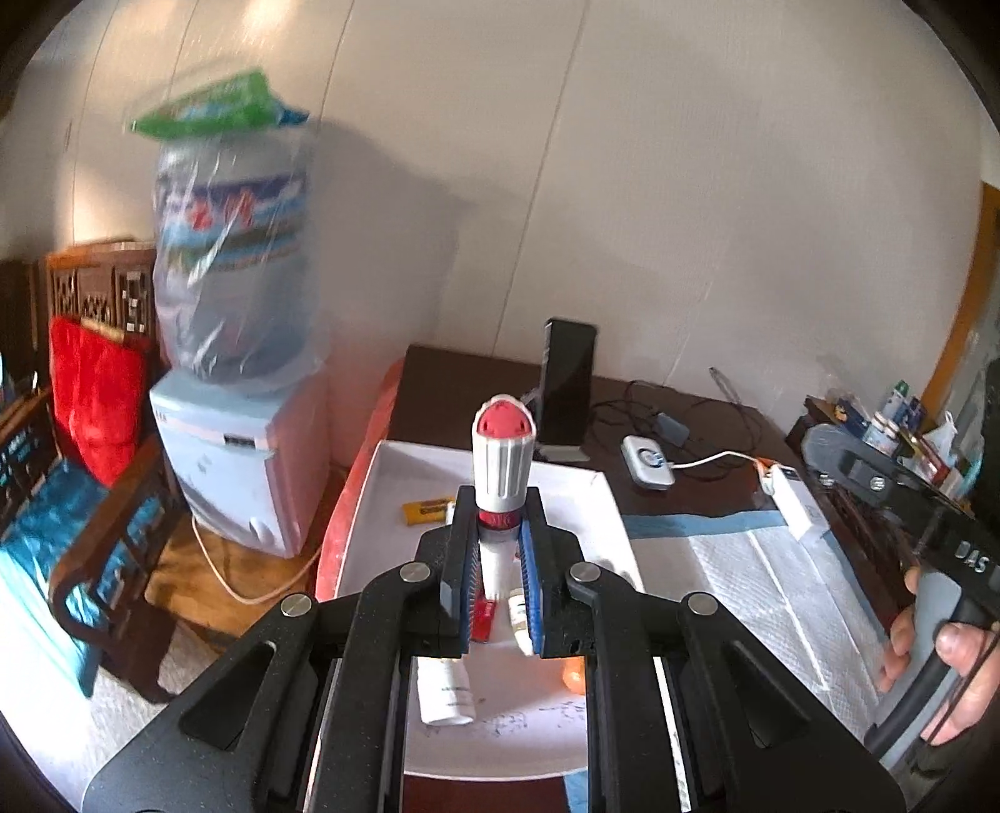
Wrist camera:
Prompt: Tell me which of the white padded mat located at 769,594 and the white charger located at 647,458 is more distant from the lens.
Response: The white charger is more distant.

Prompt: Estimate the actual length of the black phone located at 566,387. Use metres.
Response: Approximately 0.160 m.

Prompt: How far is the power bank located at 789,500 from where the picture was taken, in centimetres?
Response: The depth is 48.1 cm.

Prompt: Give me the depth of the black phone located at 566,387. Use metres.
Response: The black phone located at 566,387 sits about 0.487 m away.

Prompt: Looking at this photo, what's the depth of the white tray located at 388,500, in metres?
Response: About 0.370 m.

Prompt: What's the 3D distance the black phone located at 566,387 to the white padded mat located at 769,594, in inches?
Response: It's about 15.3 in.

